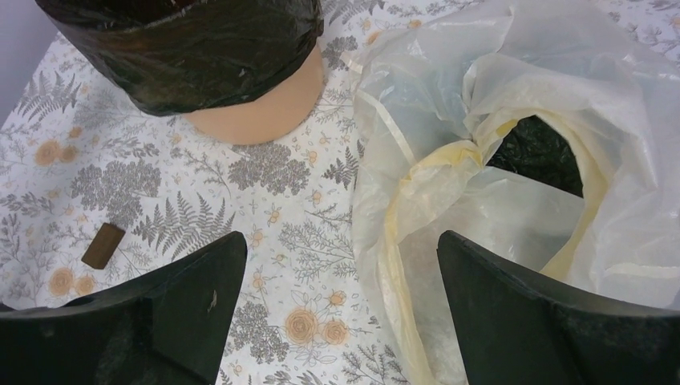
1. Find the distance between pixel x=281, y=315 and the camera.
42.6 centimeters
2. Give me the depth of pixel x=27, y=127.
58.1 centimeters
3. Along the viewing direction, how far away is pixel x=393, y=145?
39.5 centimeters
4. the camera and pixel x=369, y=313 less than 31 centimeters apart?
No
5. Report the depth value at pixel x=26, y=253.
51.0 centimeters
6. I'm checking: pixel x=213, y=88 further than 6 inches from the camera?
Yes
